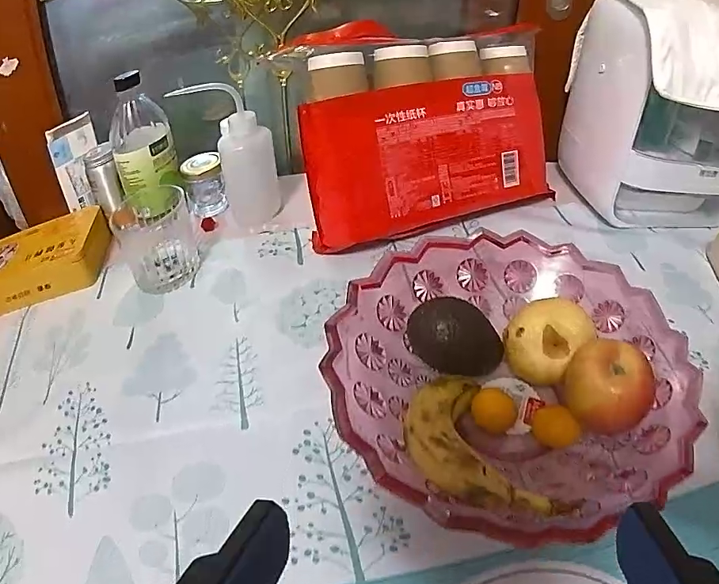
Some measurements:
Looking at the spot at pixel [95, 119] and the spot at pixel [416, 111], the camera sits closer to the spot at pixel [416, 111].
Looking at the spot at pixel [204, 456] and the spot at pixel [309, 239], what sits nearer the lens is the spot at pixel [204, 456].
The z-distance from the camera to the spot at pixel [180, 339] is 44 centimetres.
The distance between the lens and the spot at pixel [38, 368] is 43 centimetres.
The spot at pixel [152, 540] lies at roughly 30 centimetres from the camera.
